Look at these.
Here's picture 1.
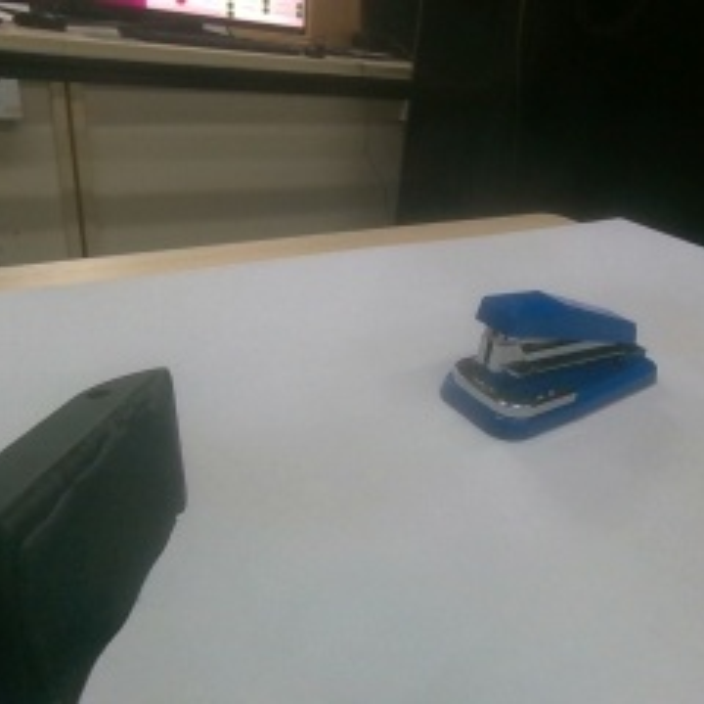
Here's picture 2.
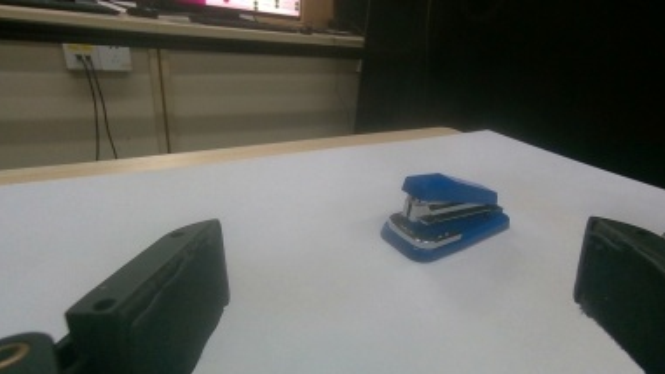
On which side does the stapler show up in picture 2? right
